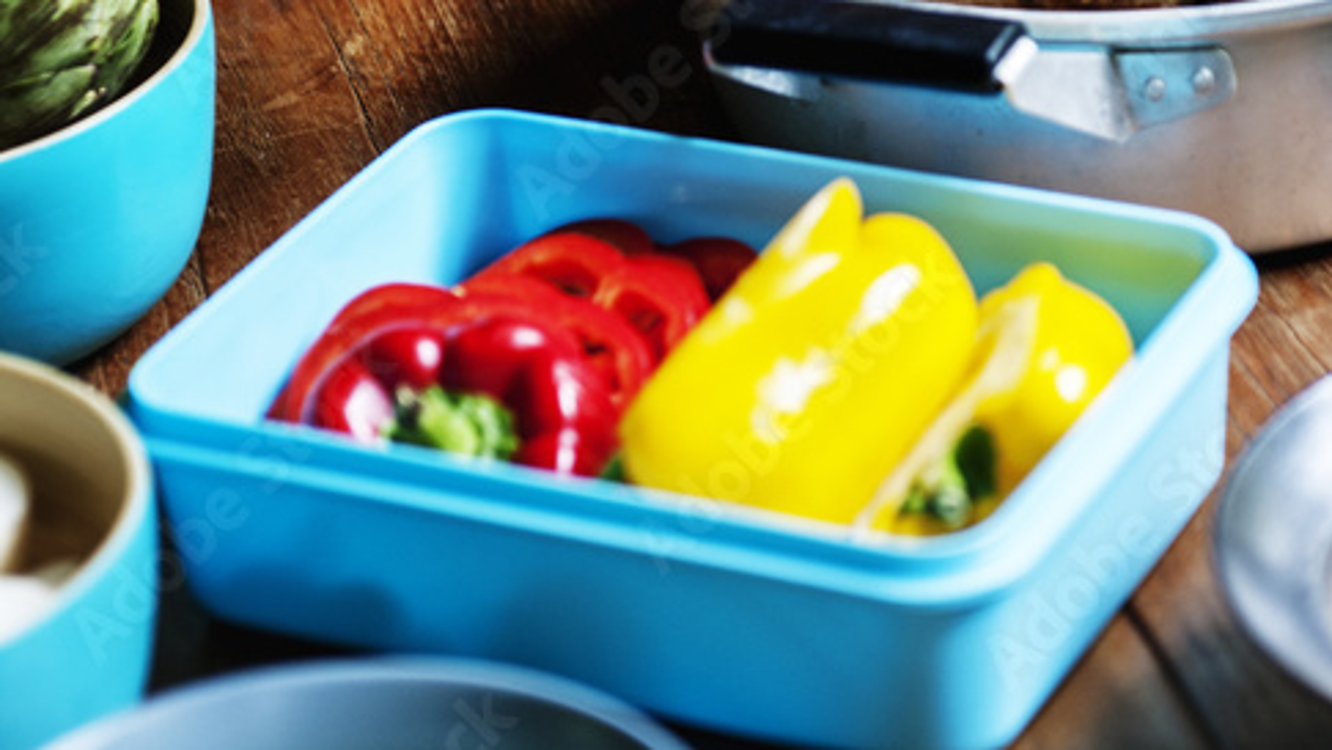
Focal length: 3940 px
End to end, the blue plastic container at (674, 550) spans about 26 centimetres.
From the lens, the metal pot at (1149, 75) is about 107 centimetres away.
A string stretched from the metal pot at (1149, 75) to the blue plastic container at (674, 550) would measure 22 centimetres.
